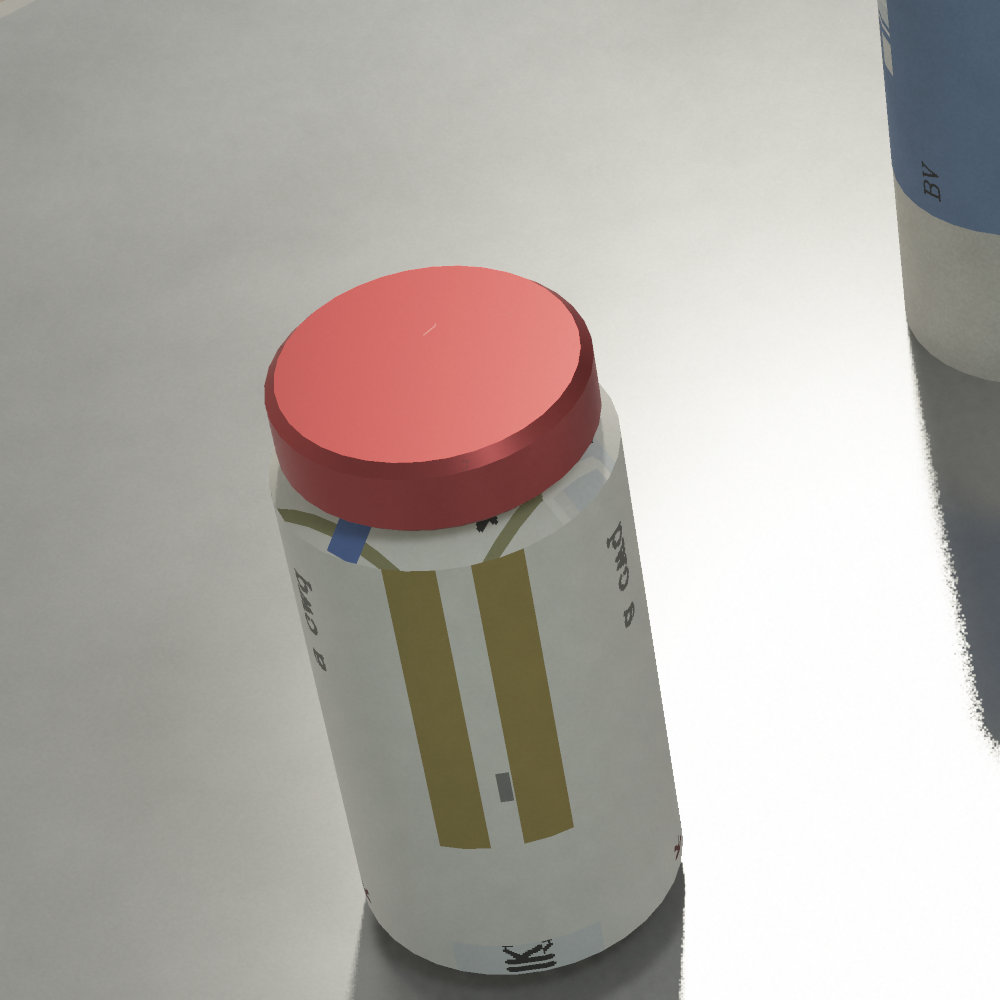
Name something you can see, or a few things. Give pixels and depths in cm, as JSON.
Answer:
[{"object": "jar", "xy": [475, 616], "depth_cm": 64.8}]

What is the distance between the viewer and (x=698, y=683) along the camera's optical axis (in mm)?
765

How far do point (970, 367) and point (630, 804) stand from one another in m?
0.173

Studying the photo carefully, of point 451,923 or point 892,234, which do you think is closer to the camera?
point 451,923

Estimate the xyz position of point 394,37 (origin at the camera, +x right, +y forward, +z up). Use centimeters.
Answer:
(-2.6, 95.4, 11.4)

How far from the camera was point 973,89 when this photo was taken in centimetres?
77.3

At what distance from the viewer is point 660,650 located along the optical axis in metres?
0.774

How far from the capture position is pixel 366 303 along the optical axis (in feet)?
2.182

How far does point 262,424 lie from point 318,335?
7.38 inches

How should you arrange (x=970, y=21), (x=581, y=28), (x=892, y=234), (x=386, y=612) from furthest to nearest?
(x=581, y=28) → (x=892, y=234) → (x=970, y=21) → (x=386, y=612)

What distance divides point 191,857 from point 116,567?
0.296 feet

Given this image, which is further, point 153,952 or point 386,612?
point 153,952

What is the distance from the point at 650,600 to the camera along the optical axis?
0.786 meters

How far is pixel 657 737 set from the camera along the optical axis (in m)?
0.697

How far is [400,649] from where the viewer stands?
0.655 meters

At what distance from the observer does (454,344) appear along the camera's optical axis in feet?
2.143

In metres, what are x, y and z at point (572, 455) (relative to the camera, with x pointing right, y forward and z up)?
(0.012, 0.644, 0.007)

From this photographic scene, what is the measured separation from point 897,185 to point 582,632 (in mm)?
191
